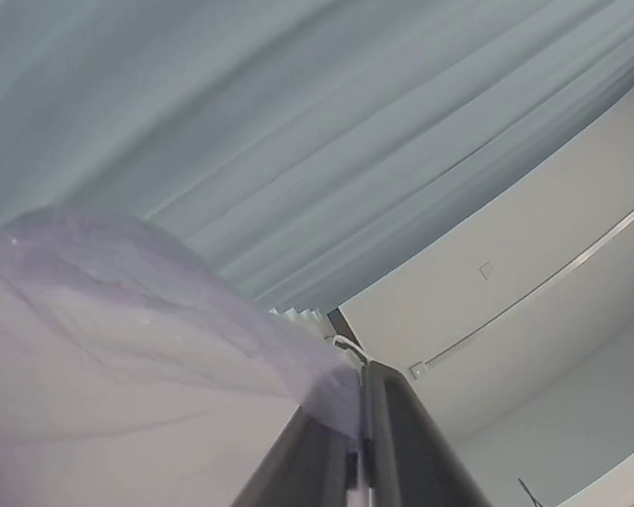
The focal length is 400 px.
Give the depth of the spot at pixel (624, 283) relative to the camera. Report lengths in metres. about 1.806 metres
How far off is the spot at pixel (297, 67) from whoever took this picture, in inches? about 20.8 inches
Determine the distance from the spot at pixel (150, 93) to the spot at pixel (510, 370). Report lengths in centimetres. about 219.5 centimetres
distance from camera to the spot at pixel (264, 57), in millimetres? about 515 millimetres
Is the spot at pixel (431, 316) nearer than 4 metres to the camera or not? yes
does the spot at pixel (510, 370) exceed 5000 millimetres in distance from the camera no
